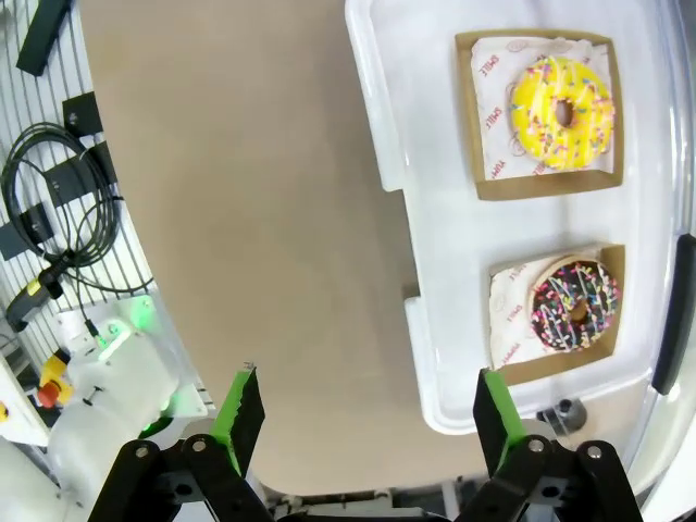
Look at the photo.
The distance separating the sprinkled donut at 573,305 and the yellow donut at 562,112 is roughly 16.9 cm.
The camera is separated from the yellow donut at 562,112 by 26.2 cm.
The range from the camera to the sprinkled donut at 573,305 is 31.7 cm.
